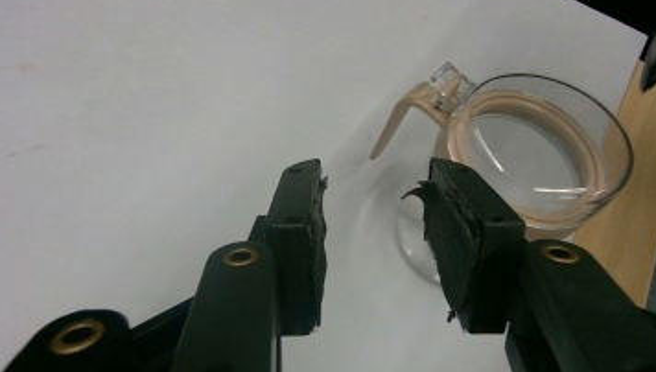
Input: quick q: the spot at pixel column 137, row 98 under 50 cm from the cam?
Output: yes
Input: quick q: the spot at pixel column 347, row 65 under 15 cm from the cam?
Output: no
Input: quick q: the spot at pixel column 594, row 225 under 70 cm from the cam?
Output: yes
Input: quick q: the spot at pixel column 65, row 199 under 17 cm from the cam?
Output: no
Input: quick q: the spot at pixel column 244, row 194 under 10 cm from the cam?
Output: no
Input: quick q: the spot at pixel column 35, row 144 under 11 cm from the cam?
Output: no
Input: Depth reading at the spot at pixel column 382, row 188? Round it.
Output: 27 cm
